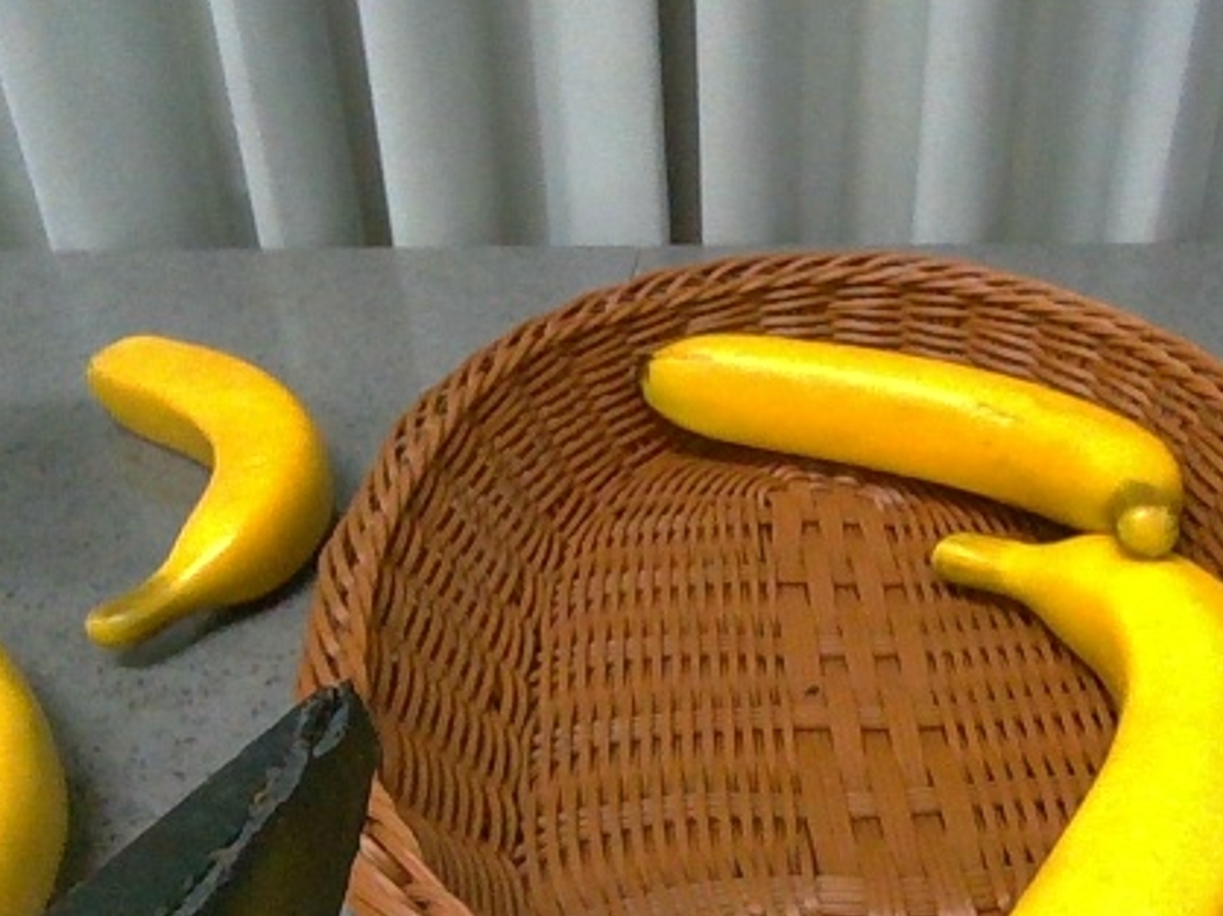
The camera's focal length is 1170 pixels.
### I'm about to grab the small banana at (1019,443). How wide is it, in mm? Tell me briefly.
That'd be about 37 millimeters.

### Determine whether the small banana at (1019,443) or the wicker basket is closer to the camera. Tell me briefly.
I'd say the wicker basket.

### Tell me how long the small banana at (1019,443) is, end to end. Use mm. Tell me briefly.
It's 175 millimeters long.

